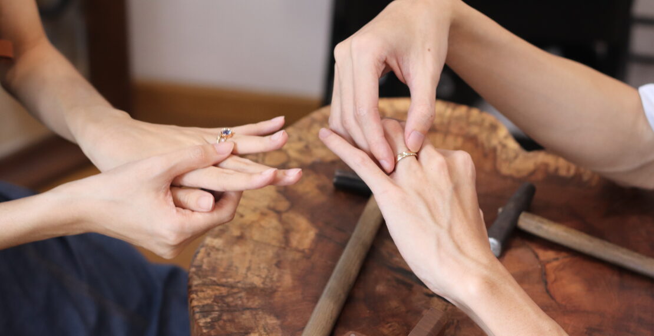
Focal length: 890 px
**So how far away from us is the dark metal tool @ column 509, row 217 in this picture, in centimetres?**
Close to 74.6 cm.

